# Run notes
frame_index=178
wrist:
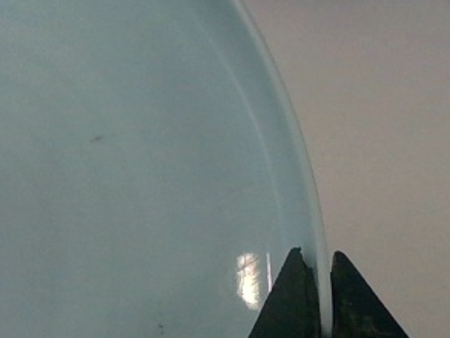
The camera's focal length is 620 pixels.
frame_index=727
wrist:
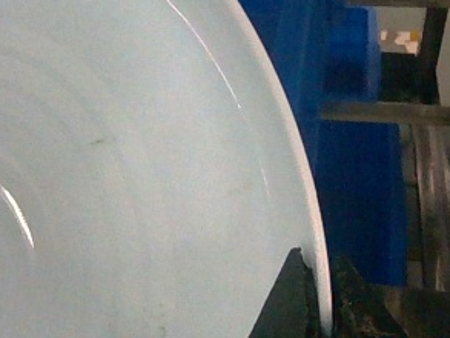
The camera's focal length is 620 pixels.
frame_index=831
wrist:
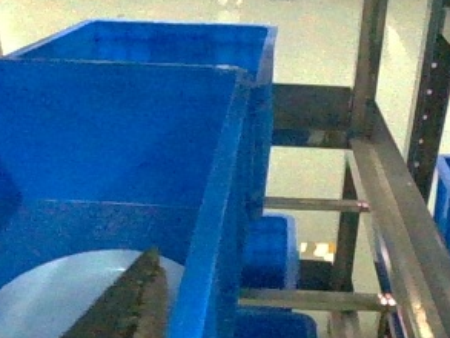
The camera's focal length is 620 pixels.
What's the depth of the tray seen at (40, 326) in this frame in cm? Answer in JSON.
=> {"estimate_cm": 52.3}
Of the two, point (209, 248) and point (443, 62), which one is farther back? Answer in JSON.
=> {"estimate": "point (443, 62)"}
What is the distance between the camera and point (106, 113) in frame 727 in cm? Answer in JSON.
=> {"estimate_cm": 12.3}
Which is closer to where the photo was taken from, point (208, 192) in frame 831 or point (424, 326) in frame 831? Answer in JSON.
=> {"estimate": "point (208, 192) in frame 831"}
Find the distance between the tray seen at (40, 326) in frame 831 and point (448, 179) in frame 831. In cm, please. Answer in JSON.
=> {"estimate_cm": 87.4}
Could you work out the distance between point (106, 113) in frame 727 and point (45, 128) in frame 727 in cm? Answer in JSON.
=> {"estimate_cm": 1.5}
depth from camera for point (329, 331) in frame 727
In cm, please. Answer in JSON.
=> {"estimate_cm": 8.7}
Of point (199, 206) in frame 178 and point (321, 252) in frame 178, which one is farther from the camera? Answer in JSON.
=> {"estimate": "point (199, 206) in frame 178"}
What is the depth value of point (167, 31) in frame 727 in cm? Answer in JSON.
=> {"estimate_cm": 11.3}
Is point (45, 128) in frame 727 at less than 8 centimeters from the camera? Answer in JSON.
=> {"estimate": false}
